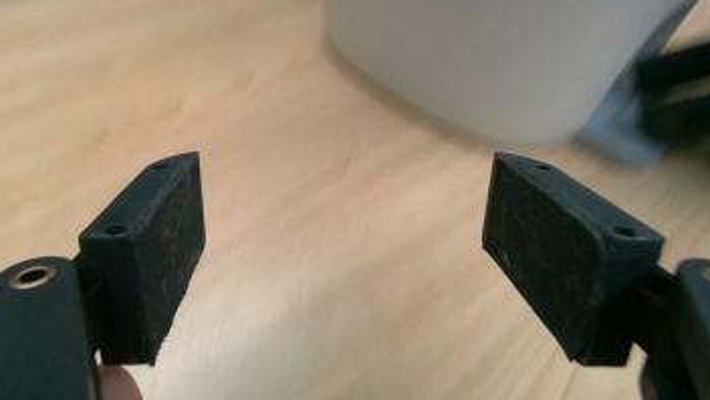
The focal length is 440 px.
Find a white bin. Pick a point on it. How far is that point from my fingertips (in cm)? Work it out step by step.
Where the fingertips would meet: pixel (338, 187), depth ~ 11.4 cm
White bin: pixel (519, 7), depth ~ 18.0 cm
Forward = object depth - fingertip depth = 18.0 - 11.4 = 6.6 cm
Right of the fingertips ~ 8.1 cm
Down from the fingertips ~ -7.0 cm
Total distance = sqrt(forward**2 + right**2 + down**2) = sqrt(6.6**2 + 8.1**2 + (-7.0)**2) = 12.6 cm
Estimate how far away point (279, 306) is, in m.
0.167
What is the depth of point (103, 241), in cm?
6.5
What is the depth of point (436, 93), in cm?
23.1
